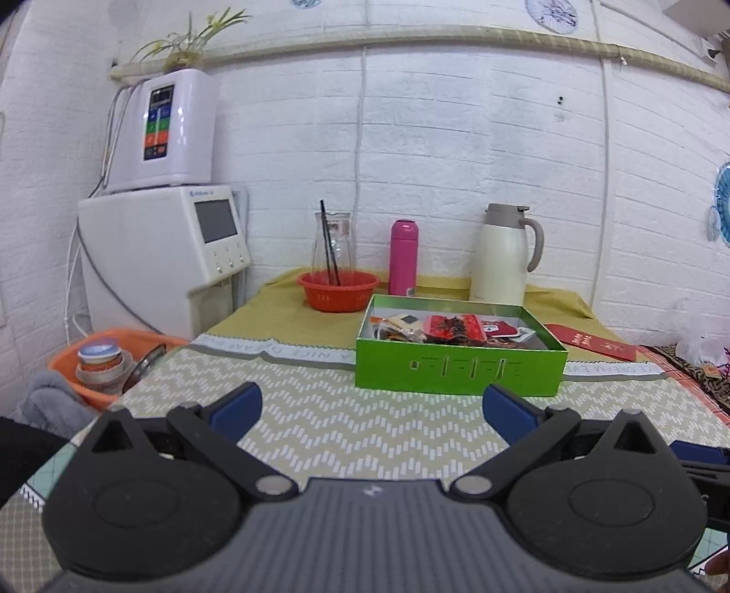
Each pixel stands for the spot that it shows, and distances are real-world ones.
From the spot at (396, 53) to the spot at (640, 218) it is 809mm.
The distance separating the spot at (451, 418) and the spot at (251, 260) is roughly 701mm.
Between the spot at (346, 467) and the spot at (251, 260), the one that comes first in depth is the spot at (346, 467).
In this photo, of the spot at (332, 191) and the spot at (451, 418), the more distant one is the spot at (332, 191).
The camera's distance to the spot at (638, 265) comes out to 774mm.
The spot at (640, 218) has a depth from the camera of 737mm.
